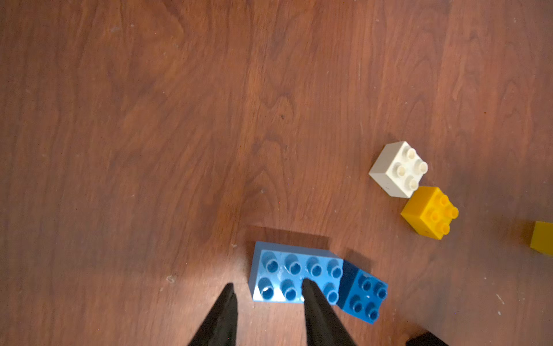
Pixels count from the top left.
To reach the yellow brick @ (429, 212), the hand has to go right.
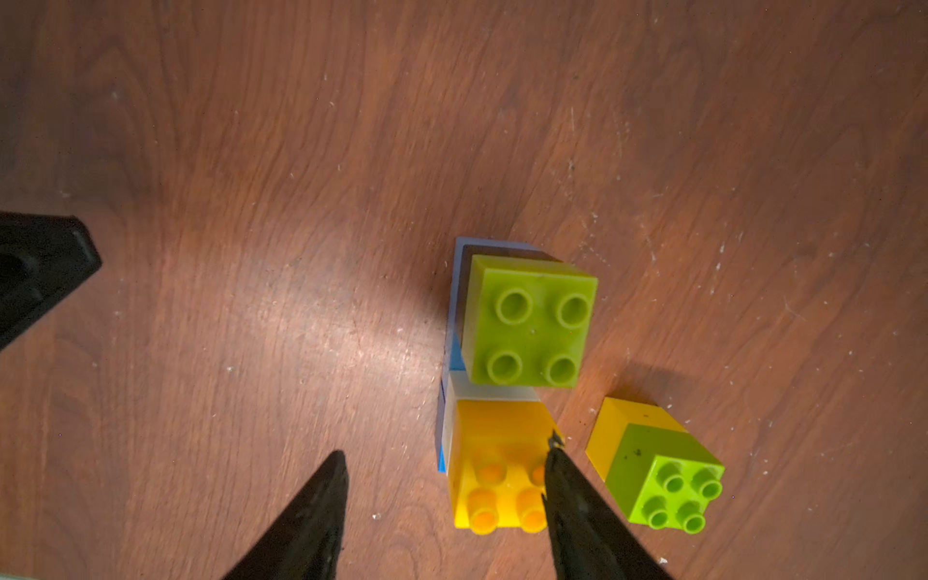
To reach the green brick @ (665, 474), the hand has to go right.
